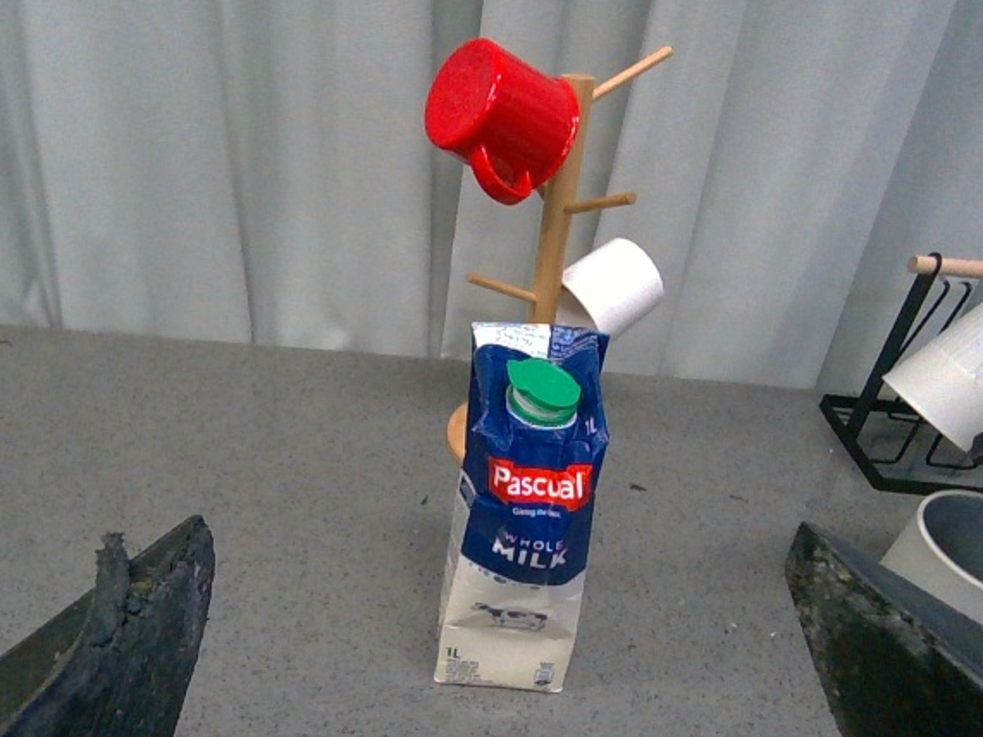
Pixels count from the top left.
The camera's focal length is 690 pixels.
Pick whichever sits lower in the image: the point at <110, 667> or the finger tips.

the point at <110, 667>

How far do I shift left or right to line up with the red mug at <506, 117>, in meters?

0.034 to the right

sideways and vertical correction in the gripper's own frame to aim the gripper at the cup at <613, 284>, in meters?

0.126 to the right, 0.102 down

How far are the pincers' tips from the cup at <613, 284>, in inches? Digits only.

17.4

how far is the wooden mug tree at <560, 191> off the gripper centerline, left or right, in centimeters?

7.8 to the right

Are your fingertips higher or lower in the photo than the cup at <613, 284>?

lower

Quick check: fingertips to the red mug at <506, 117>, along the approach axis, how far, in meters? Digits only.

0.354

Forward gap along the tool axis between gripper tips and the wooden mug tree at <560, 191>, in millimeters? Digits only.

401

